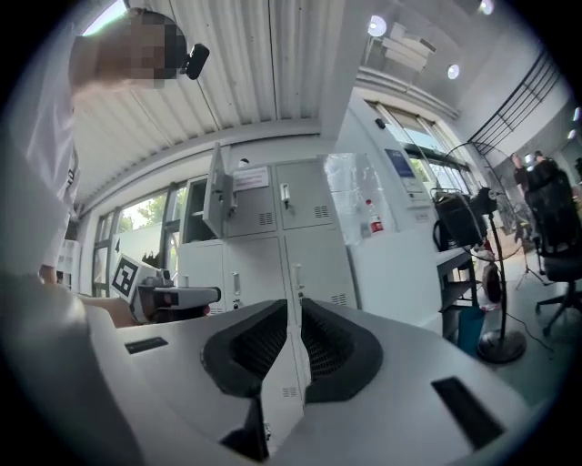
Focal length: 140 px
Q: I need the actual distance from the point at (331, 173) to the point at (291, 200), not the on-screen one.
A: 14.5 inches
Q: Which is the far one, the point at (336, 155) or the point at (176, 181)?
A: The point at (176, 181)
Q: Give a pixel on a notice, and its distance along the optical axis in inches.
A: (251, 178), 30.3 inches
